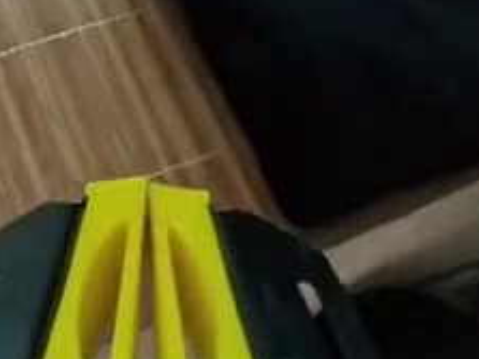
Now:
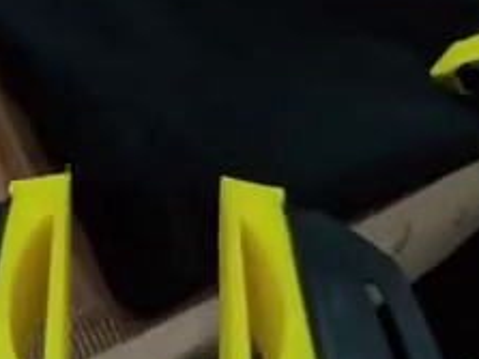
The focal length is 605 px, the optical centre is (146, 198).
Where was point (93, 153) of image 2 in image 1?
[268, 72]
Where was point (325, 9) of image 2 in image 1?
out of view
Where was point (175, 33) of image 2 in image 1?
out of view
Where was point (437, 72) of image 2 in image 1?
out of view
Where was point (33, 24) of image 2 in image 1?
out of view
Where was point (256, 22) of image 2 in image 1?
out of view
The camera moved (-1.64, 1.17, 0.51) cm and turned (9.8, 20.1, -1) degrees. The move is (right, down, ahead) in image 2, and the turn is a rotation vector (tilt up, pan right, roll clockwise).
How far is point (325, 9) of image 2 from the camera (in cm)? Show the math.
Same point in image 1: out of view, so can't triangulate
Depth by eye ~ 34.5 cm
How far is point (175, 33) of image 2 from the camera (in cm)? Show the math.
Same point in image 1: out of view, so can't triangulate
Depth by eye ~ 26.9 cm
